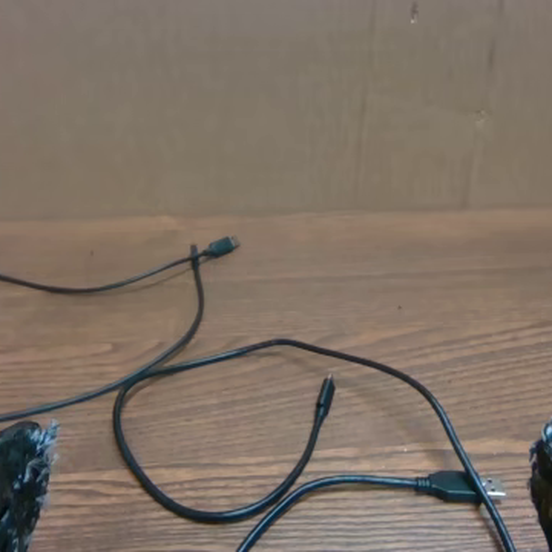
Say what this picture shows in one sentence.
Several dark cables with small connectors lie loosely curved across a brown wood-grain surface in front of a plain tan backdrop.
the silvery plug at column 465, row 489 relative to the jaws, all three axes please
Right: 3.7 in / down: 6.1 in / forward: 4.9 in.
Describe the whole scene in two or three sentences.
Dark cables curve and cross over one another on a brown wood-grain surface, with one USB-style plug with a metal end at the lower right and smaller connectors elsewhere. A plain tan, cardboard-like panel fills the background. Dark, rough-looking gripper tips poke into view at the lower left and right edges.
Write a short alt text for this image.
Black cables with connectors lying on a wood-grain surface.
